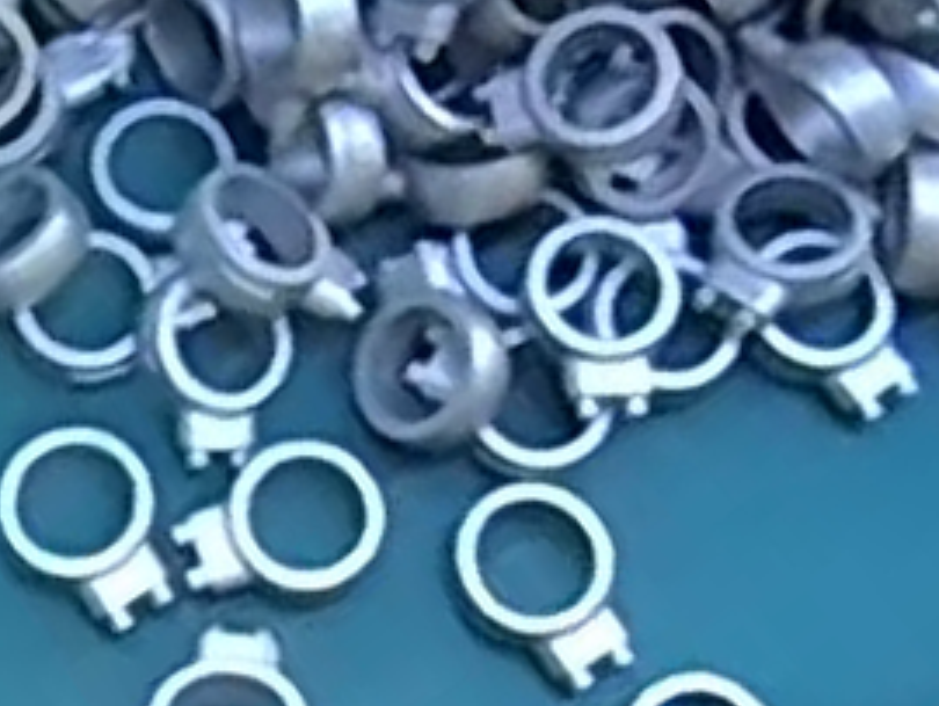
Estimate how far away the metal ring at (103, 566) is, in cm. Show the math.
Opposite edges: (107, 430), (107, 630)
Physical size ≈ 3.3 cm
Apparent size = 630 - 430 = 200 px
Focal length ≈ 2150 px
Depth = focal length × physical size / apparent size = 2150 × 3.3 / 200 = 35.5 cm
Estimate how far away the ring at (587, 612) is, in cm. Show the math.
Opposite edges: (559, 485), (561, 684)
Physical size ≈ 3.3 cm
Apparent size = √((561 - 559)² + (684 - 485)²) = 199 px
Depth = focal length × physical size / apparent size = 2150 × 3.3 / 199 = 35.7 cm
